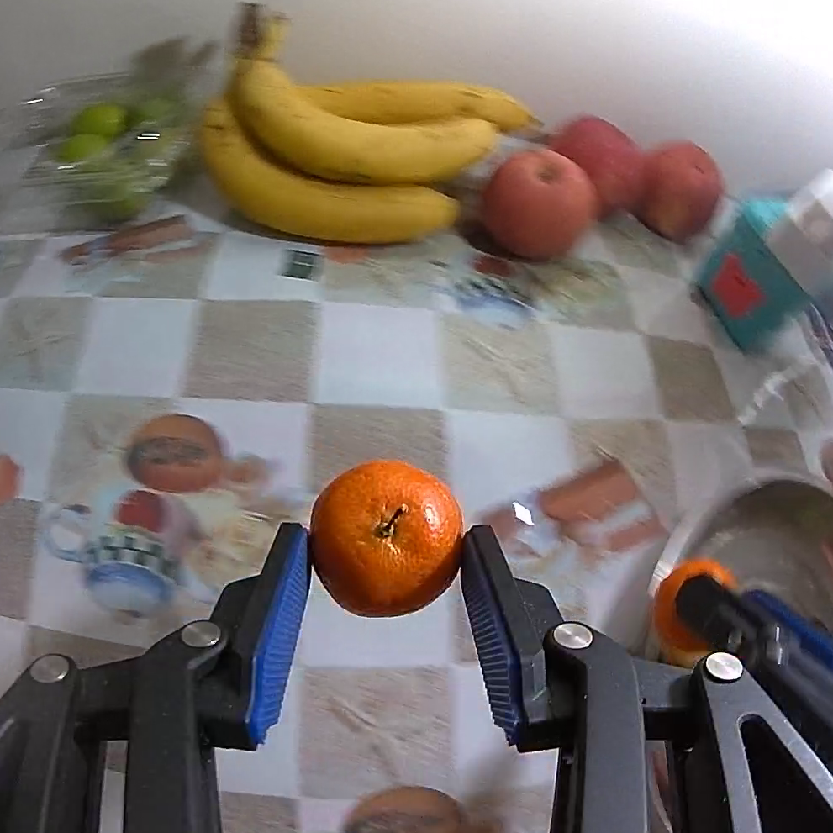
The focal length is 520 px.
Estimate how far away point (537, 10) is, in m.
0.288
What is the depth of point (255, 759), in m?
0.174
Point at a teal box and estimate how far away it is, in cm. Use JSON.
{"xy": [746, 285], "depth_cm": 28.2}
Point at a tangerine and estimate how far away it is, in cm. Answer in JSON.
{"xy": [387, 528], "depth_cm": 11.4}
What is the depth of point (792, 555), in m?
0.234
